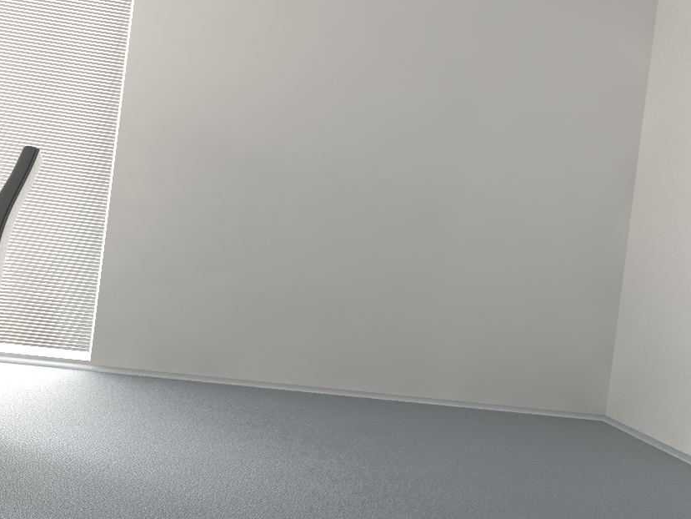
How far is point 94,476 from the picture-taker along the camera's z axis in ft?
7.84

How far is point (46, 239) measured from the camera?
13.8 ft

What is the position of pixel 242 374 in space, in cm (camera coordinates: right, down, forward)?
(-60, 66, 428)

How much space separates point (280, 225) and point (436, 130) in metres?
1.08

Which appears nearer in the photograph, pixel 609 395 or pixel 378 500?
pixel 378 500

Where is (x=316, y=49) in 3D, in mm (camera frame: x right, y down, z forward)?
(-169, -1215, 4297)

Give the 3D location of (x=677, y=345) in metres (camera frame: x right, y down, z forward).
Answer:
(1.76, 0.45, 3.90)

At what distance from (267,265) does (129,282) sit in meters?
0.78

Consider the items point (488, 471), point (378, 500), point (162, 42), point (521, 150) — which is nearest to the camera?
point (378, 500)

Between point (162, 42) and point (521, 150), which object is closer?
point (162, 42)

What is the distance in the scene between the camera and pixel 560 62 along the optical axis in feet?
14.7

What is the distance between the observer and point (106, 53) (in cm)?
422

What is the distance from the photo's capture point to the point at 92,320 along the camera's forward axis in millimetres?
4240

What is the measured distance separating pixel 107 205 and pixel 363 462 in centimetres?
223

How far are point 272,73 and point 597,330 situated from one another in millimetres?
2498

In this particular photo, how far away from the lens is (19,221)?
4176 mm

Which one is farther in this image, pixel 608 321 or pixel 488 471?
pixel 608 321

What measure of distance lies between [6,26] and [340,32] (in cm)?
186

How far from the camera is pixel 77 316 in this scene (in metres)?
4.23

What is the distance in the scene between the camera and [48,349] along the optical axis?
14.0 ft

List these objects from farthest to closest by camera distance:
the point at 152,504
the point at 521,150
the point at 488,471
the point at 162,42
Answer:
1. the point at 521,150
2. the point at 162,42
3. the point at 488,471
4. the point at 152,504

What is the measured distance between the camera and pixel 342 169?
4327 mm

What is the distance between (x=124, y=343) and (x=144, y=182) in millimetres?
915
